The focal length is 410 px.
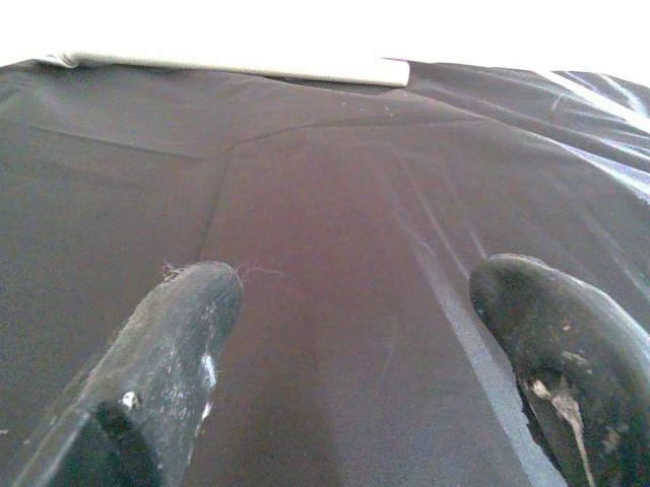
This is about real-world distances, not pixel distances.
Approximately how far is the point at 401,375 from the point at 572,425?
0.097m

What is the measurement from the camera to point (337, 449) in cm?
13.8

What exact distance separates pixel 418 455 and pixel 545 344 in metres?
0.086

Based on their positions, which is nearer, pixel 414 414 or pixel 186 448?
pixel 186 448

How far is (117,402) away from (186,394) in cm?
1.5

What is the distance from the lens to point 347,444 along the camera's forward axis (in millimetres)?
140

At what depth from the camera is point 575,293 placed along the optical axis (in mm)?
73

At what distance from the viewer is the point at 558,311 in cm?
7.2

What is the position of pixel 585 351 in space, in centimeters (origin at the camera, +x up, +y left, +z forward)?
(-1.8, -4.1, 6.4)

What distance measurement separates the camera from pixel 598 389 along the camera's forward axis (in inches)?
2.43

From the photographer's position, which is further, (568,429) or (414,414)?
(414,414)

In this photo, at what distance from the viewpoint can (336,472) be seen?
0.436 feet

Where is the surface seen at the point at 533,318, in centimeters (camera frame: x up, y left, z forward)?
(-1.5, -3.9, 7.7)

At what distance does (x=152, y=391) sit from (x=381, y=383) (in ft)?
0.372

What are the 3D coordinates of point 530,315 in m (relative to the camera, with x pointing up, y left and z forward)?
(-0.015, -0.039, 0.079)

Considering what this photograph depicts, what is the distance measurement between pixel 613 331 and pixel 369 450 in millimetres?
100

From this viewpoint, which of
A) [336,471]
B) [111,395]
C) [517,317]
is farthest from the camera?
[336,471]

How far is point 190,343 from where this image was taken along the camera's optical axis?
0.071 metres

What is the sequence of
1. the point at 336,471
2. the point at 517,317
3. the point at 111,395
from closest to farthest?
the point at 111,395
the point at 517,317
the point at 336,471

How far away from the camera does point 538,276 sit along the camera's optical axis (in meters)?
0.082

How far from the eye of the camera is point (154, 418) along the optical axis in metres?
0.061

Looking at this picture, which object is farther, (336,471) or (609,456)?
(336,471)
